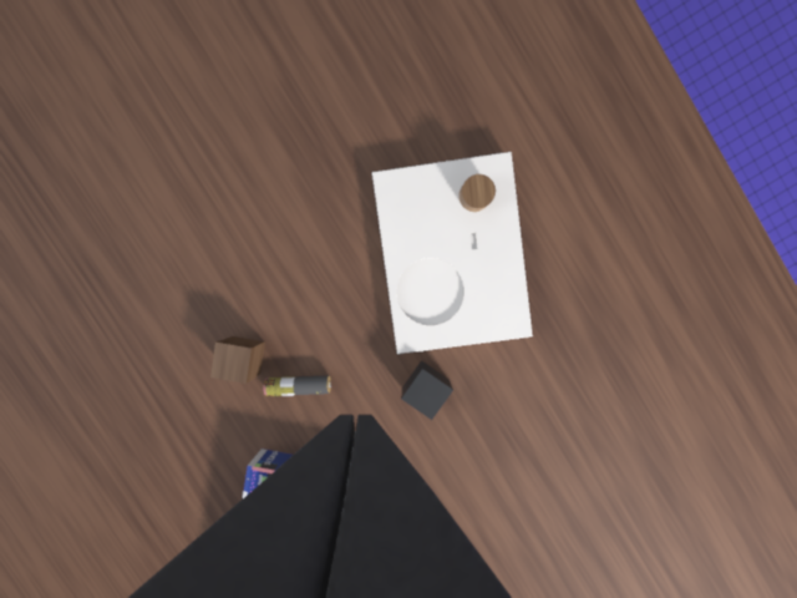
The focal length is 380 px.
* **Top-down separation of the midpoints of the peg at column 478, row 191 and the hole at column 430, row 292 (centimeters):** 7.7 cm
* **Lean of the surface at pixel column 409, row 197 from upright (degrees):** 90 degrees
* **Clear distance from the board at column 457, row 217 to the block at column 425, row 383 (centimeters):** 1.1 cm
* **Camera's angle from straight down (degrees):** 4 degrees
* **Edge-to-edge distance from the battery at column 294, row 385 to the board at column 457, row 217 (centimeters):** 5.8 cm
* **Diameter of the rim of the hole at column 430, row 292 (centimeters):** 5.1 cm
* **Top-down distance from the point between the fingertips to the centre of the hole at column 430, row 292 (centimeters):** 4.8 cm
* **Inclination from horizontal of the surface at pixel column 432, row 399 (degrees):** 0 degrees
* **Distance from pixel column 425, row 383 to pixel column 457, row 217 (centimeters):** 12.3 cm
